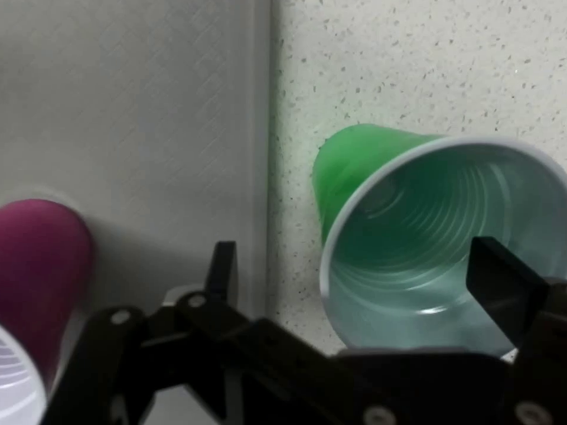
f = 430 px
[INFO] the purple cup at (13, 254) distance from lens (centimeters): 17.0
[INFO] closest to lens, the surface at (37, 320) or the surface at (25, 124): surface at (37, 320)
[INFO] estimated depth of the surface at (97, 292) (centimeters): 26.4
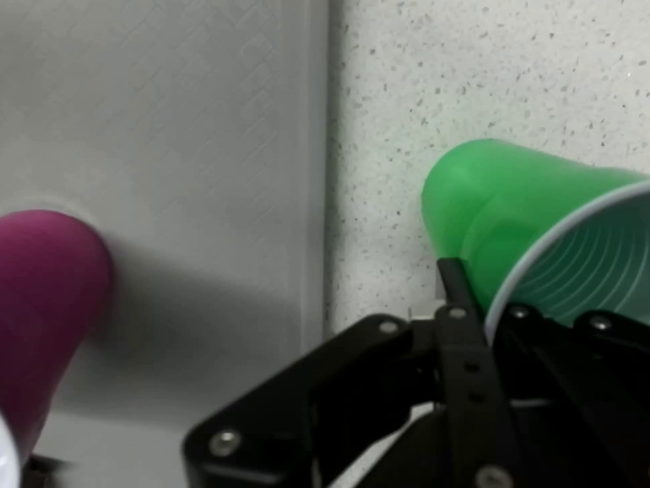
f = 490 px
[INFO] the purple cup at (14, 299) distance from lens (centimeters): 16.8
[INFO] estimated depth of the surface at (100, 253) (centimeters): 24.1
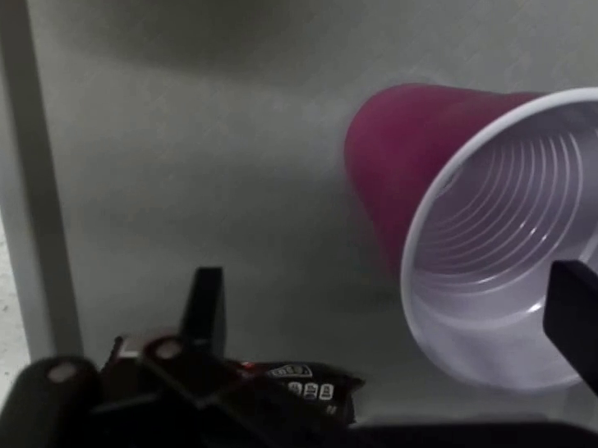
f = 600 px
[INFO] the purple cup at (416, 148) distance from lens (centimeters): 17.8
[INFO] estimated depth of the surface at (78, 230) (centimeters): 26.2
